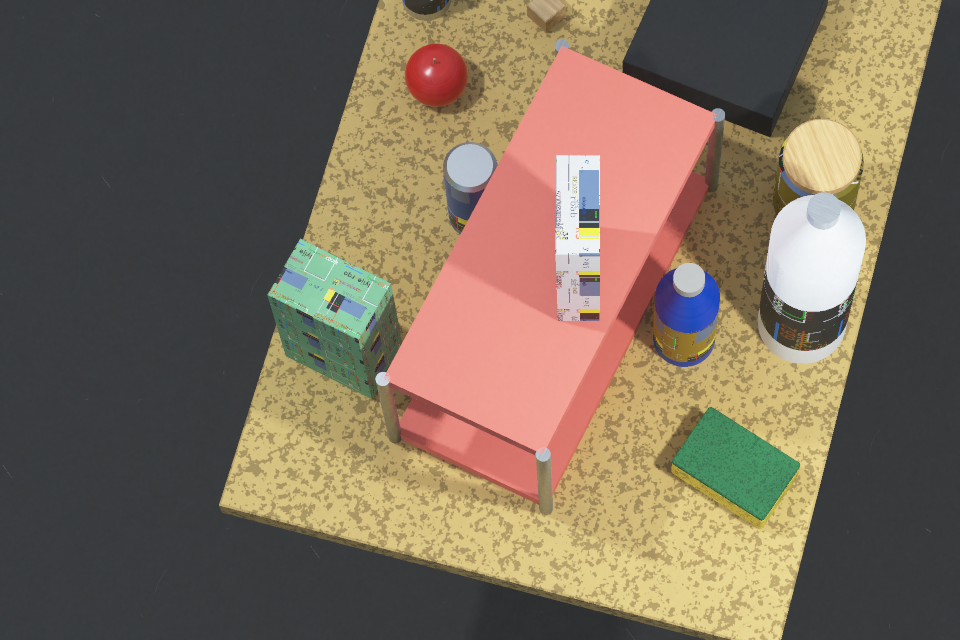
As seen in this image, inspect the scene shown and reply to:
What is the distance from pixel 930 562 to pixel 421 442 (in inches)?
35.62

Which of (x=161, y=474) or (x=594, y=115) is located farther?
(x=161, y=474)

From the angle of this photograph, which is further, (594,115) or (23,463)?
(23,463)

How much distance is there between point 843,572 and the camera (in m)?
3.615

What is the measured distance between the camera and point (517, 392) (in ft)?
9.175

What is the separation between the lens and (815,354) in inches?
116.73

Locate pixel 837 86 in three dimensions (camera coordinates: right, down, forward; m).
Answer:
(0.366, -0.239, 3.086)

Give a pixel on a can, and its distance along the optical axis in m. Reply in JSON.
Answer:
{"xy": [466, 180], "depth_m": 2.922}

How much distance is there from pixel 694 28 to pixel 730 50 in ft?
0.143

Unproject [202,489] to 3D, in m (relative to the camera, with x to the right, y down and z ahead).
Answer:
(-0.339, 0.207, 3.678)

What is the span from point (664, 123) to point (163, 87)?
44.97 inches

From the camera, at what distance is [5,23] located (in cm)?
389.5

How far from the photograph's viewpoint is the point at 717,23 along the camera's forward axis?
3059mm

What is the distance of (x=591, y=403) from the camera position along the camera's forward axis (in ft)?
9.729

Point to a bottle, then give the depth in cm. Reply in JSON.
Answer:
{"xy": [810, 278], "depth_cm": 276.6}

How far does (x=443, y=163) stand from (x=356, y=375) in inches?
8.80

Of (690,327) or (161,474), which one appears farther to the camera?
(161,474)

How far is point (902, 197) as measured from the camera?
3.771m

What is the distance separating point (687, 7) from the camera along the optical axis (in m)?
3.066
